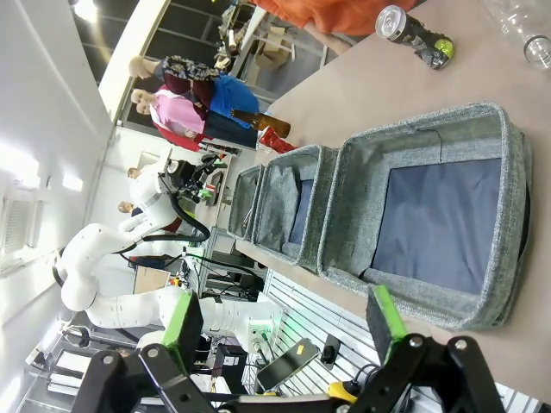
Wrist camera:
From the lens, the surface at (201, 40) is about 554.2 centimetres away.
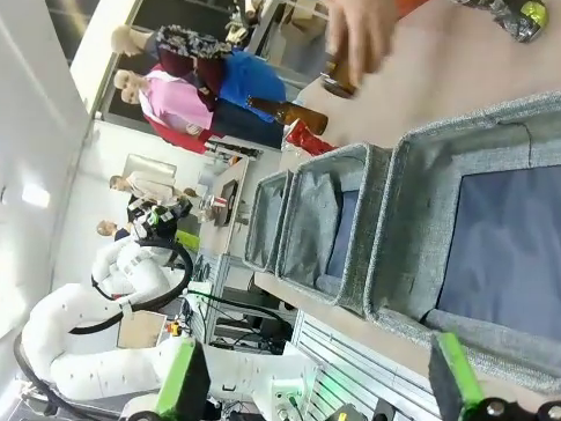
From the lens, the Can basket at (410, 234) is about 48.9 centimetres away.
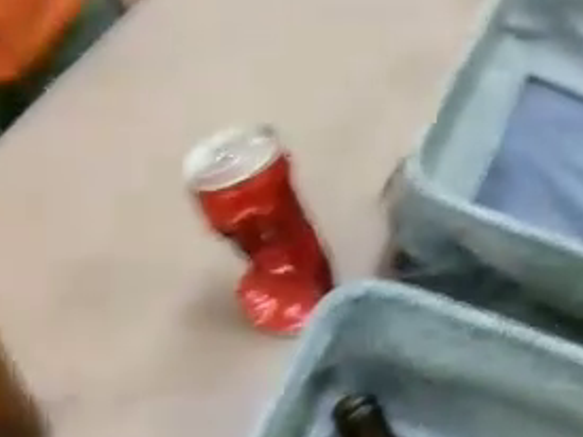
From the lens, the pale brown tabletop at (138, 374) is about 43.4 centimetres away.
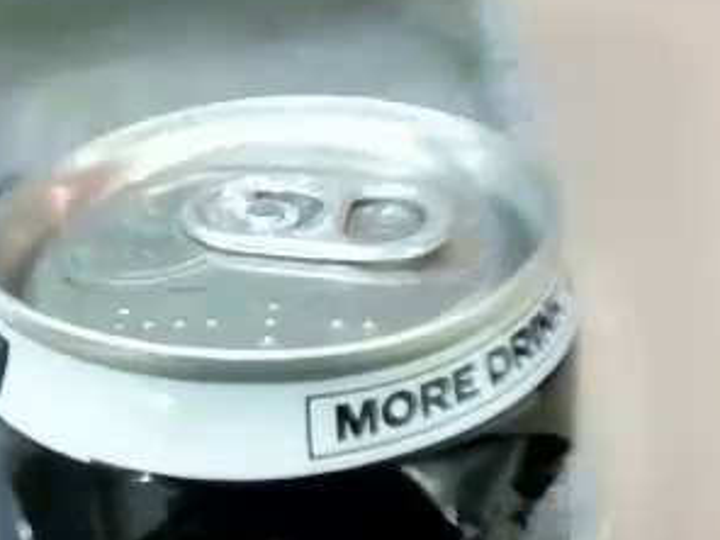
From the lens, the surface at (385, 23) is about 27.7 centimetres away.
